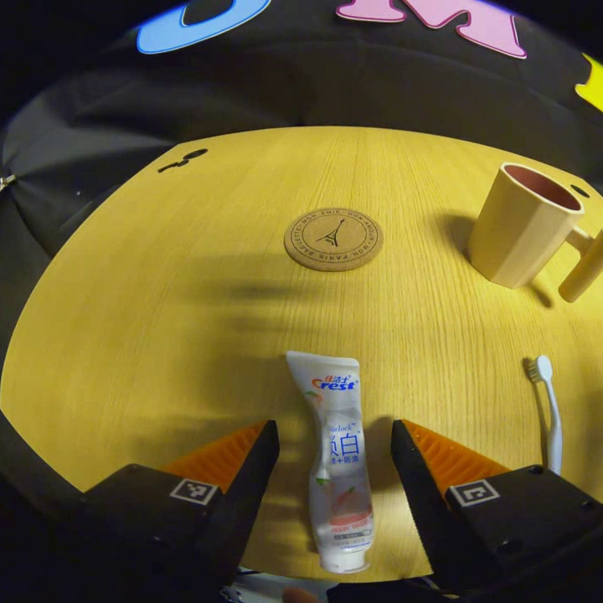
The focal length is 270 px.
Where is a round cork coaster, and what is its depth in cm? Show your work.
Location: (332, 239)
Edge pixels: (284, 239), (382, 239)
Apparent span = 382 − 284 = 98 px
Actual span ≈ 9.0 cm
Depth = focal length × actual span ÷ apparent span = 270 × 9.0 ÷ 98 = 24.8 cm
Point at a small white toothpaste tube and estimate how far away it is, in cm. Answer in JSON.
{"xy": [336, 403], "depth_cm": 13.4}
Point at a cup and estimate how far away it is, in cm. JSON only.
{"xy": [529, 214], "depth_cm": 13.6}
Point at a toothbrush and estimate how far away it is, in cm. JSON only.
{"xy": [541, 371], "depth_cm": 15.1}
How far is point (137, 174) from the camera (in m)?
0.365
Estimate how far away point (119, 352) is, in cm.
16.6
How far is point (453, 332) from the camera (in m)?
0.183
